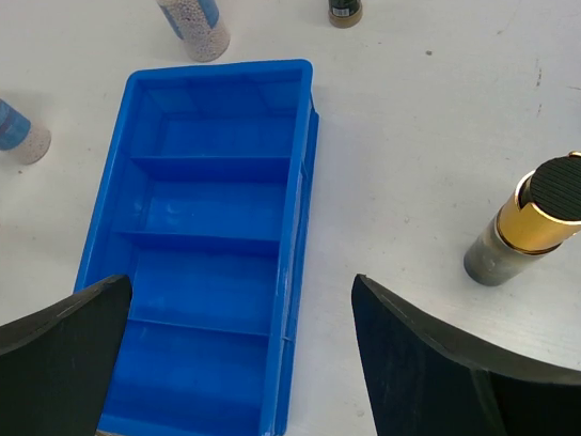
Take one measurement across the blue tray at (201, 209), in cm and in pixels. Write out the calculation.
Real size ≈ 20.7 cm
Opposite edges: (87, 240), (303, 262)
Size in pixels = sqrt((303 - 87)^2 + (262 - 240)^2) = 217 px
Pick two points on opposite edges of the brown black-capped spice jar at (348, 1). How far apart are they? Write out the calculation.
Real size ≈ 3.5 cm
Opposite edges: (329, 3), (359, 1)
Size in pixels = sqrt((359 - 329)^2 + (3 - 1)^2) = 30 px
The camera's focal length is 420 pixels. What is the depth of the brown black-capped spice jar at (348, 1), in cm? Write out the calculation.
Distance from the camera = focal length * real size / size in pixels = 420 * 3.5 / 30 = 49.0 cm
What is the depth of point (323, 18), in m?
0.507
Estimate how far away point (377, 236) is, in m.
0.413
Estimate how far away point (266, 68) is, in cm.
40.3
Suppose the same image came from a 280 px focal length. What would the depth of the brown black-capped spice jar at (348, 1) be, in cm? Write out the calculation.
Distance from the camera = focal length * real size / size in pixels = 280 * 3.5 / 30 = 32.7 cm
